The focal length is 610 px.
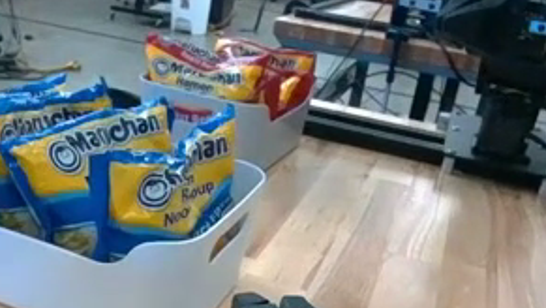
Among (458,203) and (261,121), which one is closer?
(261,121)

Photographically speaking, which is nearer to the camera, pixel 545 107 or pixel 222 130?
pixel 222 130

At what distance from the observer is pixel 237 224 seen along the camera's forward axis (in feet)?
1.26

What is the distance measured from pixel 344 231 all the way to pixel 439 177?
21.4 centimetres

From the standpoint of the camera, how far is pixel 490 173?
0.72 m

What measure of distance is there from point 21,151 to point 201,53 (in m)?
0.30

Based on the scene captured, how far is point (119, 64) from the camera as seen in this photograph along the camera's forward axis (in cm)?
444.3

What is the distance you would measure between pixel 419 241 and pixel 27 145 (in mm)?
344

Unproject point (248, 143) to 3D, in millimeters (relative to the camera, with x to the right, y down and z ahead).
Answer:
(-24, -9, 574)

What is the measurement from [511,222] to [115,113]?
40.4 cm

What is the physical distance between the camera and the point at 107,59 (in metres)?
4.52

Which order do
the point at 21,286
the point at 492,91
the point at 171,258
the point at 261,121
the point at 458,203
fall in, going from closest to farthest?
the point at 171,258
the point at 21,286
the point at 261,121
the point at 458,203
the point at 492,91

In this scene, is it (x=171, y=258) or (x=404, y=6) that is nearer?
(x=171, y=258)

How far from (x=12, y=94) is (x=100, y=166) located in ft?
0.37

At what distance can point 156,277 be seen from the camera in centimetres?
31.2

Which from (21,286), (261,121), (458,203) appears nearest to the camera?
(21,286)

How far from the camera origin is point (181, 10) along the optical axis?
590.3cm

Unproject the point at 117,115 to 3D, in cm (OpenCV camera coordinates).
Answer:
(-10.3, -2.5, 39.6)

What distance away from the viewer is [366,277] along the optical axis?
0.46 metres

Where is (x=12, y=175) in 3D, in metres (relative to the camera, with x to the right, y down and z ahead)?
(-0.147, 0.012, 0.331)

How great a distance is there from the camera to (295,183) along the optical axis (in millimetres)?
623

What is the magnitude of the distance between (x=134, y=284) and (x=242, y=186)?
12.7cm

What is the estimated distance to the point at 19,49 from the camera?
4449 millimetres
